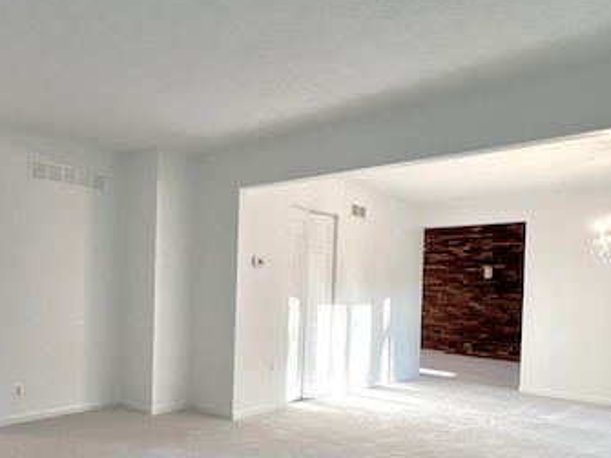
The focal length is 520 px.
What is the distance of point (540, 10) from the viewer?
2.71 m

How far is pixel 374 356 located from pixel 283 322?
2.22 metres

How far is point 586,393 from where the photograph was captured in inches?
265

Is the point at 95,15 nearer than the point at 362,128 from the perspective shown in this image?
Yes

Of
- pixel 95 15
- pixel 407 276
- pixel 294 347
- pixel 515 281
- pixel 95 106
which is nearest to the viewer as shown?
pixel 95 15

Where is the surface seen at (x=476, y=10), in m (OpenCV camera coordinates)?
(0.79, -1.00, 2.69)

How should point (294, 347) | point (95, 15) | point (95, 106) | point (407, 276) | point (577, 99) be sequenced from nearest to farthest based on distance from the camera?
point (95, 15)
point (577, 99)
point (95, 106)
point (294, 347)
point (407, 276)

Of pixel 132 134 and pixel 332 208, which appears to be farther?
pixel 332 208

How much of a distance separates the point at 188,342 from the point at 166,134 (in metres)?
2.14

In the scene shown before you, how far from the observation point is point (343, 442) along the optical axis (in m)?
4.34

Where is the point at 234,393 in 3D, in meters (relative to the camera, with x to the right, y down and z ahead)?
(-0.72, 1.65, 4.93)

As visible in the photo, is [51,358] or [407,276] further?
[407,276]

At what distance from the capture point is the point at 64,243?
15.9ft

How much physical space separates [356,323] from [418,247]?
2.09 meters

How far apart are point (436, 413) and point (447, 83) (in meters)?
3.66

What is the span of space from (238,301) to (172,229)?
103 cm

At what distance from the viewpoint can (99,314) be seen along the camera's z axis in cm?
510

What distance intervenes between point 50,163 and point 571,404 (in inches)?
259

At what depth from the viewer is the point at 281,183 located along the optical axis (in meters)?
4.81

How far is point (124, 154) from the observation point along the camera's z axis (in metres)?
5.43

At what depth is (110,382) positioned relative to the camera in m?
5.13

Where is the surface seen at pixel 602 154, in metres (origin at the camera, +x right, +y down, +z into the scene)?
(2.84, -0.67, 5.45)

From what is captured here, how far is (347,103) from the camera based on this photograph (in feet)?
12.8
